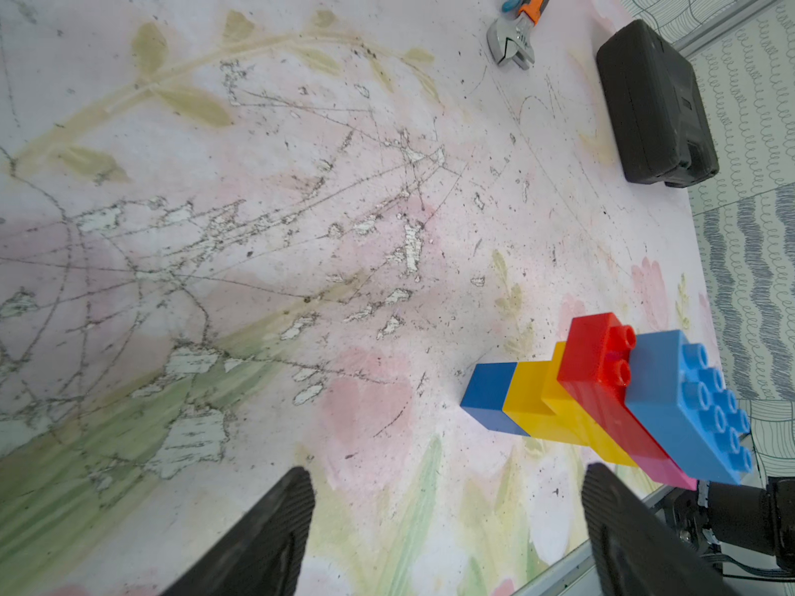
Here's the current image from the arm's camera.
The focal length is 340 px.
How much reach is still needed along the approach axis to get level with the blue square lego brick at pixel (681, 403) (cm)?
2.9 cm
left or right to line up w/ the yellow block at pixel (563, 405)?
right
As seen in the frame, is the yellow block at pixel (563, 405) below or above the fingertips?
above
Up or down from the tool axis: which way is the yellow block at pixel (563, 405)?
down
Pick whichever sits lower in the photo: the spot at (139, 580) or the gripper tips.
the spot at (139, 580)
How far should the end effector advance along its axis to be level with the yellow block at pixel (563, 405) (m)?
0.057 m
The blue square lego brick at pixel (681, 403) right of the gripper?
yes
